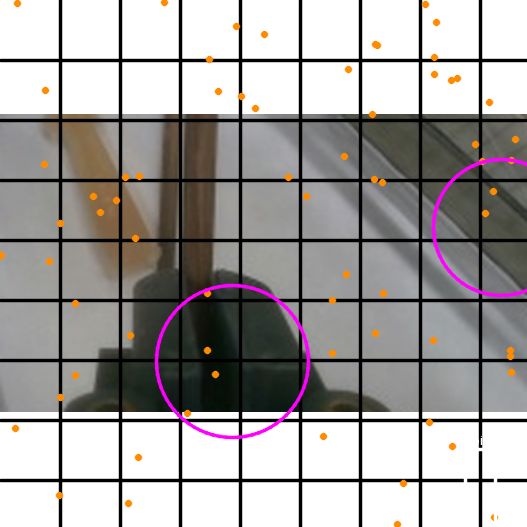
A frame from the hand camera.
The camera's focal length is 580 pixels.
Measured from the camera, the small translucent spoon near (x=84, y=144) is 220mm away.
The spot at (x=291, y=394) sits 72mm from the camera.
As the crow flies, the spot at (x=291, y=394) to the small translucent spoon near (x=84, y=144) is 176mm.
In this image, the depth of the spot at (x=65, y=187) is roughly 222mm.
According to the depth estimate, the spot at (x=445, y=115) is 207mm from the camera.
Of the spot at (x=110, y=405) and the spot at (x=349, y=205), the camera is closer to the spot at (x=110, y=405).
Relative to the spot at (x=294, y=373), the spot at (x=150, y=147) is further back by 162mm.
